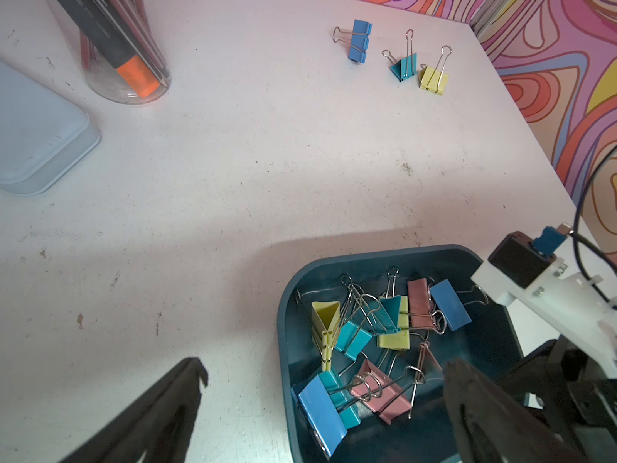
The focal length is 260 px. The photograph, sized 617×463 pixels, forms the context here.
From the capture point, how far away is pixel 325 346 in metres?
0.205

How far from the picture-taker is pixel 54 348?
210 millimetres

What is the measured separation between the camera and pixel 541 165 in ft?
1.645

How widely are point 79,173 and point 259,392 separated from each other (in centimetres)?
25.6

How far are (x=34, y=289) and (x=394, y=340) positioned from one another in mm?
322

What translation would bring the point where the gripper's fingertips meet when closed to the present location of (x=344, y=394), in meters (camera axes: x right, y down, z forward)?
(0.028, 0.087, 0.136)

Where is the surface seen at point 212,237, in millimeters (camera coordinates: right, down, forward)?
(-98, 6, 271)

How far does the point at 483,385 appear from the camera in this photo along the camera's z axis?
7.6 cm

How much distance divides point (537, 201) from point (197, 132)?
57.6 cm

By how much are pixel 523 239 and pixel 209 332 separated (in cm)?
26.7

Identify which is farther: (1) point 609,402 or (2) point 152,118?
(2) point 152,118

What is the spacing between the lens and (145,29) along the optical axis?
0.256 metres

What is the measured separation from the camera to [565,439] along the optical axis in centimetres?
15.9

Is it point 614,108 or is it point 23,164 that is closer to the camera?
point 23,164

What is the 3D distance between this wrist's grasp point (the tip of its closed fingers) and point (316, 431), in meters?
0.149

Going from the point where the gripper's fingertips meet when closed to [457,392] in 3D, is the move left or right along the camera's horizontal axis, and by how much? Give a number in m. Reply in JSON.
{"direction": "right", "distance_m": 0.045}

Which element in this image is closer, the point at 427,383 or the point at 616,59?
the point at 427,383

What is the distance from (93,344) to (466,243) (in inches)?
17.25

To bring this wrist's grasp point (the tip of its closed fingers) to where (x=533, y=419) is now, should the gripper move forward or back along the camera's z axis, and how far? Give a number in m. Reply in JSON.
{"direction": "back", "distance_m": 0.032}

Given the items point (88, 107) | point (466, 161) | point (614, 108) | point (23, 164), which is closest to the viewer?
point (23, 164)

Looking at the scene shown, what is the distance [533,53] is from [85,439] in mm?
945

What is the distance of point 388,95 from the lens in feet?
1.435

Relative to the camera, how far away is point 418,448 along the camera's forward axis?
0.714 feet

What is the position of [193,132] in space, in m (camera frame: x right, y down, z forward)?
(-0.132, -0.107, 0.306)

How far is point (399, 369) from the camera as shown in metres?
0.279

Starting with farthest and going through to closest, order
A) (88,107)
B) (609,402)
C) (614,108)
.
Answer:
1. (614,108)
2. (88,107)
3. (609,402)

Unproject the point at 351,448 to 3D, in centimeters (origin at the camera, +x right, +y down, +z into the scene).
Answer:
(3.8, 17.9, 22.9)
